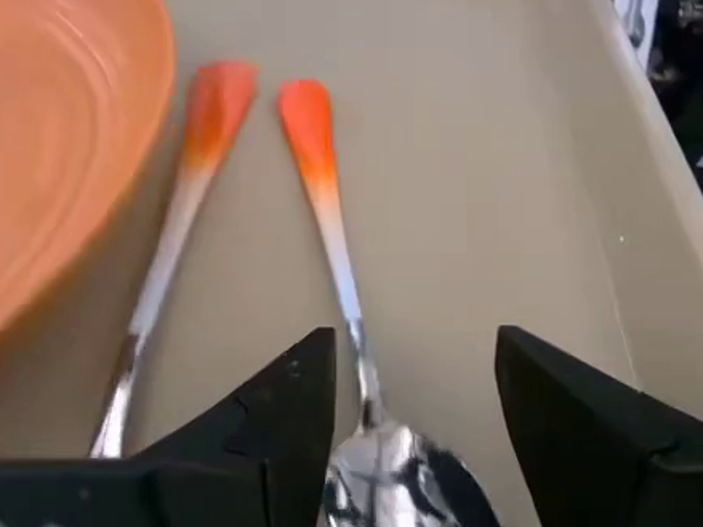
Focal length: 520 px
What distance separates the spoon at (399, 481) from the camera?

approximately 0.101 m

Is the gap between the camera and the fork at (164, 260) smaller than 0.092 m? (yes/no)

no

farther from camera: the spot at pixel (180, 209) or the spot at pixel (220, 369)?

the spot at pixel (180, 209)

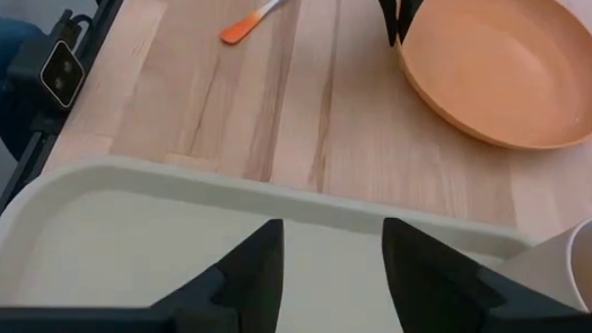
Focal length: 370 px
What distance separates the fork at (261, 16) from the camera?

approximately 0.395 m

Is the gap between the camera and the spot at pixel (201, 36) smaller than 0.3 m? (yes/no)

no

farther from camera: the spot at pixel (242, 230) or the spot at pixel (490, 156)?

the spot at pixel (490, 156)

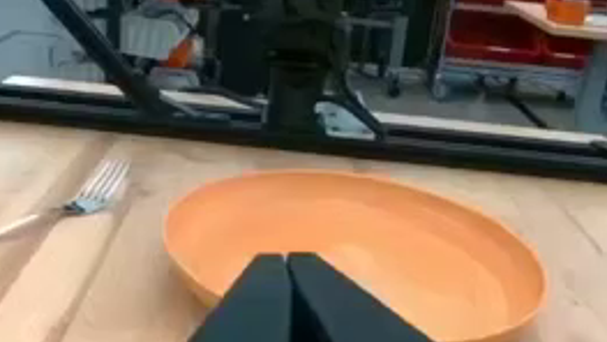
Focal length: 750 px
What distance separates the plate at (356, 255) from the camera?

approximately 0.534 m

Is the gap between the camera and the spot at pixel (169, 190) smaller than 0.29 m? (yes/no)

no

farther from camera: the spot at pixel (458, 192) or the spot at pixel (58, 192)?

the spot at pixel (458, 192)

